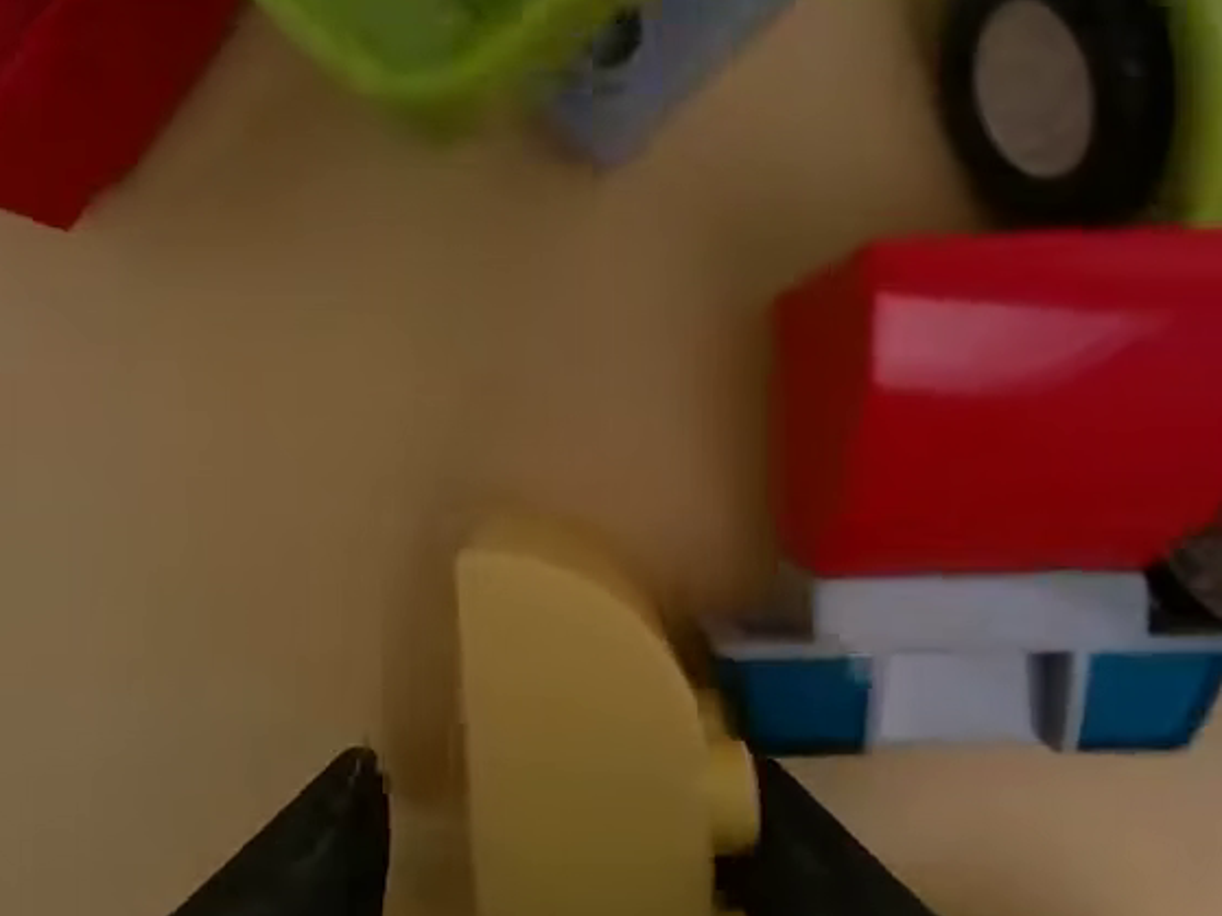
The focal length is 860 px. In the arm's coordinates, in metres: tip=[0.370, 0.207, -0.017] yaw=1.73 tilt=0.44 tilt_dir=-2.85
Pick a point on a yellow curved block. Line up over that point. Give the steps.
Yellow curved block: pixel (589, 794)
Spot straight below the gripper: (545, 796)
Offset right in the picture: about 0.005 m
Offset up in the picture: about 0.007 m
Picture right, in the arm's axes = (cos(yaw), sin(yaw)) = (cos(1.73), sin(1.73)) = (-0.159, 0.987)
Picture up, in the arm's axes = (-sin(yaw), cos(yaw)) = (-0.987, -0.159)
Move = offset right * picture right + offset up * picture up = 0.005 * (-0.159, 0.987) + 0.007 * (-0.987, -0.159) = (-0.008, 0.004) m
Goal = tip + move = (0.370, 0.207) + (-0.008, 0.004) = (0.362, 0.211) m
Distance to move = sqrt((-0.008)^2 + 0.004^2) = 0.009 m
Already lined up (within 0.02 m)? 0.009 < 0.02, so yes
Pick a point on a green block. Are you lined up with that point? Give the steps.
Green block: pixel (460, 7)
Spot straight below the gripper: (545, 796)
Offset right in the picture: about -0.007 m
Offset up in the picture: about 0.079 m
Picture right, in the arm's axes = (cos(yaw), sin(yaw)) = (cos(1.73), sin(1.73)) = (-0.159, 0.987)
Picture up, in the arm's axes = (-sin(yaw), cos(yaw)) = (-0.987, -0.159)
Move = offset right * picture right + offset up * picture up = -0.007 * (-0.159, 0.987) + 0.079 * (-0.987, -0.159) = (-0.077, -0.019) m
Goal = tip + move = (0.370, 0.207) + (-0.077, -0.019) = (0.293, 0.188) m
Distance to move = sqrt((-0.077)^2 + (-0.019)^2) = 0.079 m
Lined up (within 0.02 m)? 0.079 >= 0.02, so no
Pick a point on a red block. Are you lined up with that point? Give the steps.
Red block: pixel (1015, 403)
Spot straight below the gripper: (545, 796)
Offset right in the picture: about 0.039 m
Offset up in the picture: about 0.041 m
Picture right, in the arm's axes = (cos(yaw), sin(yaw)) = (cos(1.73), sin(1.73)) = (-0.159, 0.987)
Picture up, in the arm's axes = (-sin(yaw), cos(yaw)) = (-0.987, -0.159)
Move = offset right * picture right + offset up * picture up = 0.039 * (-0.159, 0.987) + 0.041 * (-0.987, -0.159) = (-0.047, 0.032) m
Goal = tip + move = (0.370, 0.207) + (-0.047, 0.032) = (0.323, 0.239) m
Distance to move = sqrt((-0.047)^2 + 0.032^2) = 0.057 m
Lined up (within 0.02 m)? 0.057 >= 0.02, so no
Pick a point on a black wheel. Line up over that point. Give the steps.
Black wheel: pixel (1037, 86)
Spot straight below the gripper: (545, 796)
Offset right in the picture: about 0.047 m
Offset up in the picture: about 0.072 m
Picture right, in the arm's axes = (cos(yaw), sin(yaw)) = (cos(1.73), sin(1.73)) = (-0.159, 0.987)
Picture up, in the arm's axes = (-sin(yaw), cos(yaw)) = (-0.987, -0.159)
Move = offset right * picture right + offset up * picture up = 0.047 * (-0.159, 0.987) + 0.072 * (-0.987, -0.159) = (-0.079, 0.035) m
Goal = tip + move = (0.370, 0.207) + (-0.079, 0.035) = (0.291, 0.242) m
Distance to move = sqrt((-0.079)^2 + 0.035^2) = 0.086 m
Already lined up (within 0.02 m)? 0.086 >= 0.02, so no
